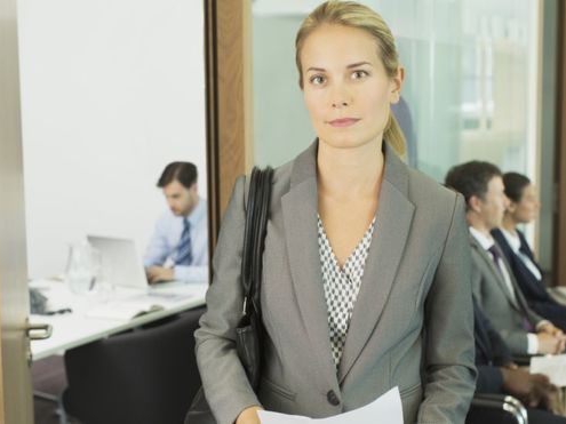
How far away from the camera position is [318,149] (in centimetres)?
186

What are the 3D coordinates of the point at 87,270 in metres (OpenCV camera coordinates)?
(-0.97, 0.29, 4.32)

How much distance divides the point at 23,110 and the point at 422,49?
3321mm

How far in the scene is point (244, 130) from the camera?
274 centimetres

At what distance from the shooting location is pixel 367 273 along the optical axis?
1.74 m

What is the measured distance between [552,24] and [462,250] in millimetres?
4240

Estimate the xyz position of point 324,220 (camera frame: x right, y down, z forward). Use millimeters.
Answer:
(87, 17, 1839)

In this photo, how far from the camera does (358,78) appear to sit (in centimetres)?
175

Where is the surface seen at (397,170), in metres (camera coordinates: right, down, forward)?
(0.24, -0.09, 1.82)

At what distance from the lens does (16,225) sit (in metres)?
2.13

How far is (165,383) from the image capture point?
11.9ft

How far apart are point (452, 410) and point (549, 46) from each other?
14.2 ft

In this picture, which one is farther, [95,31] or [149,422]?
[95,31]

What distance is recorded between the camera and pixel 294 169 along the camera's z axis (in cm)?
184

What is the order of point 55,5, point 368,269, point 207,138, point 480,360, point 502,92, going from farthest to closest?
point 55,5 → point 502,92 → point 480,360 → point 207,138 → point 368,269

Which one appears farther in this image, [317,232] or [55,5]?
[55,5]

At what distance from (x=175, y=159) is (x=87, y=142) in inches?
25.1

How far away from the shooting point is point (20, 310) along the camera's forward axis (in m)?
2.15

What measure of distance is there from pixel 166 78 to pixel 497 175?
3132 mm

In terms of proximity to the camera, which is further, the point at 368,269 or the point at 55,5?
the point at 55,5

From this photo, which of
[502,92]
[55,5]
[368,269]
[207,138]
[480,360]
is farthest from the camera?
[55,5]

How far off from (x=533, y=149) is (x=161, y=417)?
314 cm

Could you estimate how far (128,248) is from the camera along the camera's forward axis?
4.58 meters
